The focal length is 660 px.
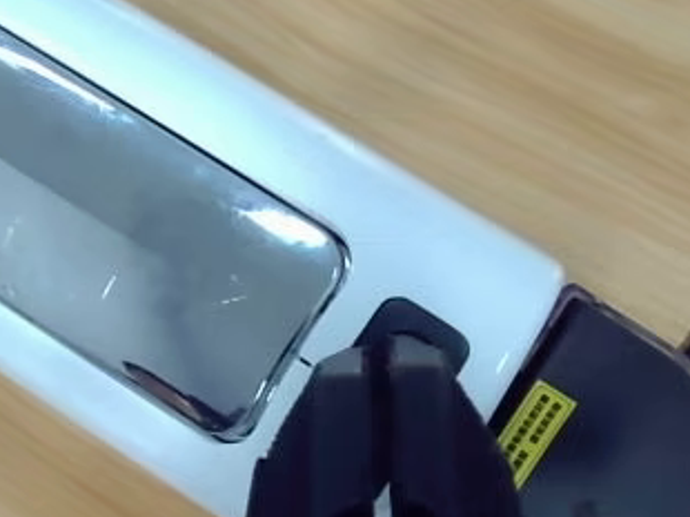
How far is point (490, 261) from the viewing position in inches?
5.52

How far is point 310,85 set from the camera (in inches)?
14.94

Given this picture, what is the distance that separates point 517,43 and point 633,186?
95 mm

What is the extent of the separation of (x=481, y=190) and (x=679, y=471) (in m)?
0.212

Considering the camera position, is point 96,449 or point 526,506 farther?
point 96,449

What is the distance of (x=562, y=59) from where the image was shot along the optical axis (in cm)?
36.1

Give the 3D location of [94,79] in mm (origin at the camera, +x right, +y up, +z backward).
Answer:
(-54, 38, -156)

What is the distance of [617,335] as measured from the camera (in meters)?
0.173

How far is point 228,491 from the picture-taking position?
0.138m

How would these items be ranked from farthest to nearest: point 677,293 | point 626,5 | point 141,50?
1. point 626,5
2. point 677,293
3. point 141,50

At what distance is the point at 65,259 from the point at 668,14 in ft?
1.090

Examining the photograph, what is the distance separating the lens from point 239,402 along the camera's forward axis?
13.2 cm

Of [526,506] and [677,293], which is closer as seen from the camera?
[526,506]

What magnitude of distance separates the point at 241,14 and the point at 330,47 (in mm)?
53

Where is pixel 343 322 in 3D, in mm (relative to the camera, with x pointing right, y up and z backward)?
(0, -13, -132)

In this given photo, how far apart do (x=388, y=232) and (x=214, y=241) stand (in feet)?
0.116

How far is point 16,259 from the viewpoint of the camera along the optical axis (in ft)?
0.475

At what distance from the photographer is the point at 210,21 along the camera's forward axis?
0.394m

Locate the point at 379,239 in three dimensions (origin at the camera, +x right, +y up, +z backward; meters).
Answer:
(0.007, 0.004, -0.139)

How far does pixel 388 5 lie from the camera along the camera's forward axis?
1.246 ft

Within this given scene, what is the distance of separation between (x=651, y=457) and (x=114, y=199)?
0.477ft

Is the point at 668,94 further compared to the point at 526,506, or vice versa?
the point at 668,94

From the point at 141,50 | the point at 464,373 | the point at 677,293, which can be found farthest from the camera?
the point at 677,293
